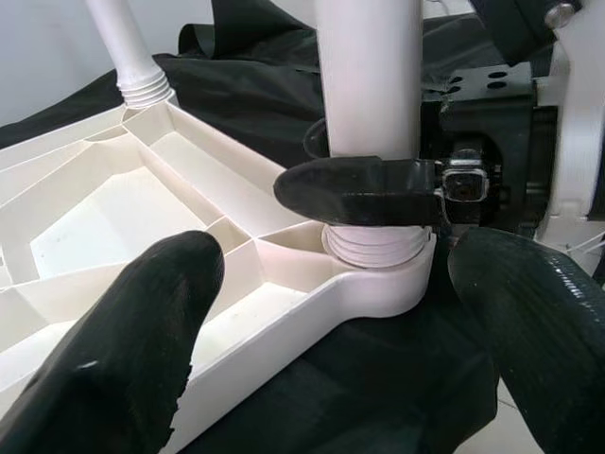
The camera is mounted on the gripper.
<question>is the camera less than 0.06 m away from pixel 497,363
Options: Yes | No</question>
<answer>No</answer>
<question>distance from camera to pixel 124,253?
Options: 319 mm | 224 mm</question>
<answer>224 mm</answer>
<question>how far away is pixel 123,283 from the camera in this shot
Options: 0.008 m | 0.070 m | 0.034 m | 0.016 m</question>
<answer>0.070 m</answer>
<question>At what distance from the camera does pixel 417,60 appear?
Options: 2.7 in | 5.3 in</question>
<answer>5.3 in</answer>
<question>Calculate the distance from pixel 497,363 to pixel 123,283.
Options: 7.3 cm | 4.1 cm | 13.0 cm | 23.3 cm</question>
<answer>7.3 cm</answer>
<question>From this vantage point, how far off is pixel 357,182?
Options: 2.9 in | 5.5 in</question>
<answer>5.5 in</answer>
